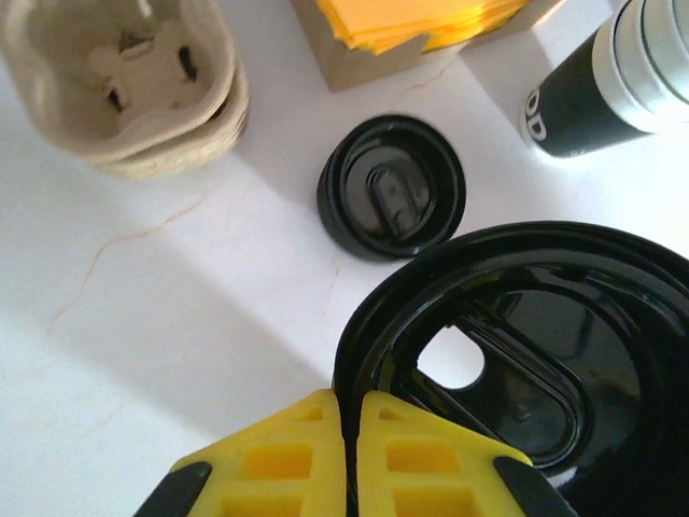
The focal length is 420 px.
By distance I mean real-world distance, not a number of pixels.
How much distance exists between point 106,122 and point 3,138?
0.091 meters

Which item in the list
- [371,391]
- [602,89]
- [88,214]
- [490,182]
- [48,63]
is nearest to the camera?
[371,391]

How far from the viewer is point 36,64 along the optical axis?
0.684 ft

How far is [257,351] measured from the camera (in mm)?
293

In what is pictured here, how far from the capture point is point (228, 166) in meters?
0.299

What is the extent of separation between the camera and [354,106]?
32.1cm

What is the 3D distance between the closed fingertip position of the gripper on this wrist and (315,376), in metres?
0.213

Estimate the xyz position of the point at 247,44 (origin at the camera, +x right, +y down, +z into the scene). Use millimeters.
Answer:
(-72, -156, 308)

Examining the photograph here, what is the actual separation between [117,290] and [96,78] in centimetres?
13.1

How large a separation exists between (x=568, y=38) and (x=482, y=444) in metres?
0.410

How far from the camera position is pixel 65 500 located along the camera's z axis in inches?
10.35

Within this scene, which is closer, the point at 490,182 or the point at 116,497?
the point at 116,497

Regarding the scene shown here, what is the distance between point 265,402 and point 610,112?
0.292m

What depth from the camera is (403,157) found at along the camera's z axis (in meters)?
0.273

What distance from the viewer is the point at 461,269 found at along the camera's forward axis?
0.086 meters

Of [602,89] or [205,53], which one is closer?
[205,53]

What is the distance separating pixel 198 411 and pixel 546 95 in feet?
1.089

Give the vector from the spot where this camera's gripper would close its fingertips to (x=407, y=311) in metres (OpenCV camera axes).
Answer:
(0.011, -0.024, -0.008)

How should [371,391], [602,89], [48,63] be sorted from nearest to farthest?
[371,391]
[48,63]
[602,89]

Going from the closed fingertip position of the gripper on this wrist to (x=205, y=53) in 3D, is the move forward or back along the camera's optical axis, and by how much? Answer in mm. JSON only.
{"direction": "forward", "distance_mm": 123}

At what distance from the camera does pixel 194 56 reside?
233 mm

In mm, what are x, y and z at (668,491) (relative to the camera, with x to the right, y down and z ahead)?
(72, 52, 93)

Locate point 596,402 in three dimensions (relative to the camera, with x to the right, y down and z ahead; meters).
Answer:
(0.059, 0.034, 0.099)

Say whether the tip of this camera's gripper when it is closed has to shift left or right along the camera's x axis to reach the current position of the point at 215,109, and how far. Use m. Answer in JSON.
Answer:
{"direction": "left", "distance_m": 0.066}

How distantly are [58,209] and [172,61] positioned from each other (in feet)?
0.404

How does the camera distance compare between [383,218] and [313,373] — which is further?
[313,373]

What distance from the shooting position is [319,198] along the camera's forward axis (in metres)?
0.281
